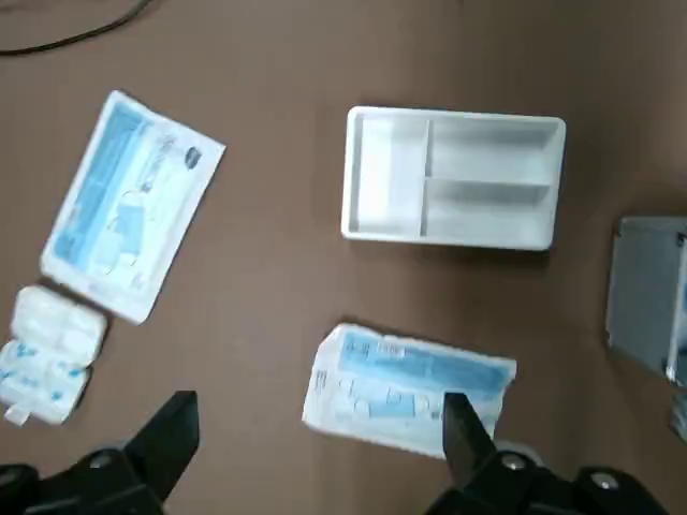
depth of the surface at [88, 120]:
0.50 m
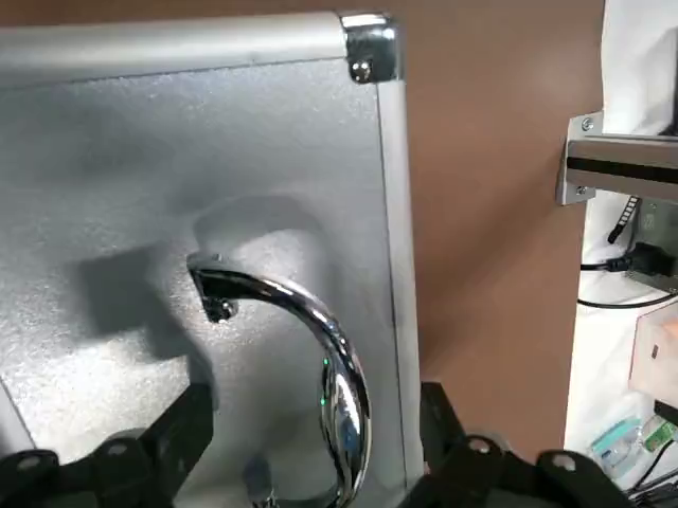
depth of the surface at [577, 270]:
0.42 m
